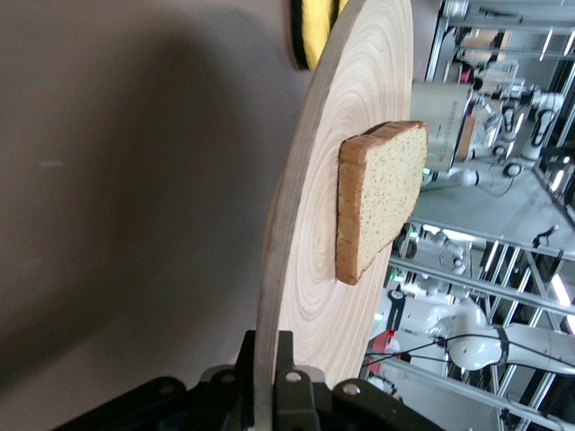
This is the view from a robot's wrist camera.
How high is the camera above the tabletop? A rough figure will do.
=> 14 centimetres
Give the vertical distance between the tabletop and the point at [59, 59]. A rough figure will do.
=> 0 centimetres
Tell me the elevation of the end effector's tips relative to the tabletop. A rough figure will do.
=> 9 centimetres
